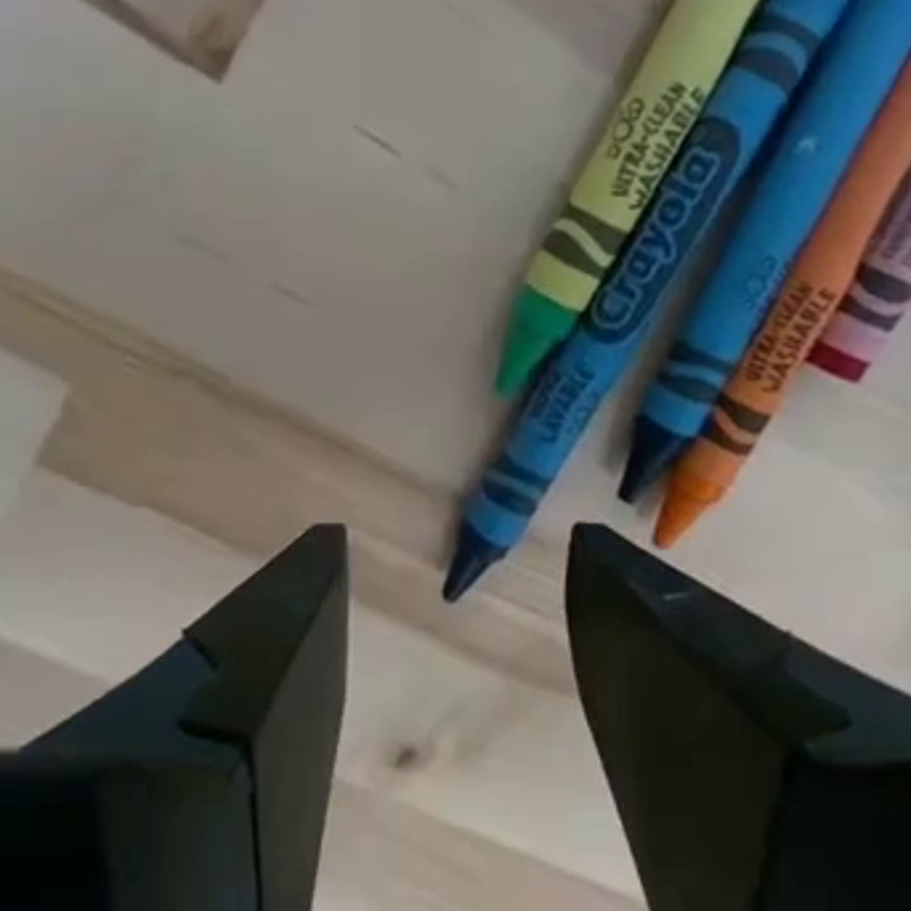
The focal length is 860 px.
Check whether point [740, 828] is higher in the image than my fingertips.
No.
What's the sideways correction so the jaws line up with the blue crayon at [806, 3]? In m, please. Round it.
Right 0.03 m.
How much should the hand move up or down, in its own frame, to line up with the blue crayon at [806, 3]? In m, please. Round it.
Up 0.07 m.
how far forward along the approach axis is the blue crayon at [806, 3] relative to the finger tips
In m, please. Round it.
0.01 m.
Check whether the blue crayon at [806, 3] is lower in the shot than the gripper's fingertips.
No.
